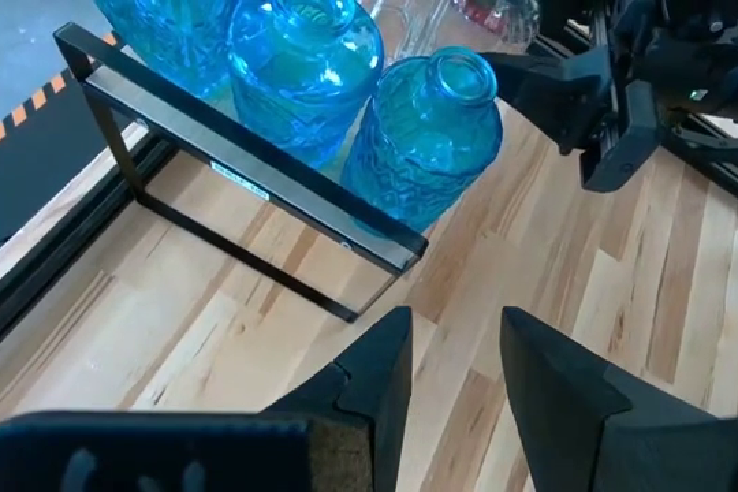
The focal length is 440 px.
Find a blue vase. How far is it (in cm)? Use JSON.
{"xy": [427, 144], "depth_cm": 18.4}
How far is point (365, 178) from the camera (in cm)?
21.5
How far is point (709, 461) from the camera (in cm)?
4.2
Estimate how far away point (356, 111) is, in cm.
20.3
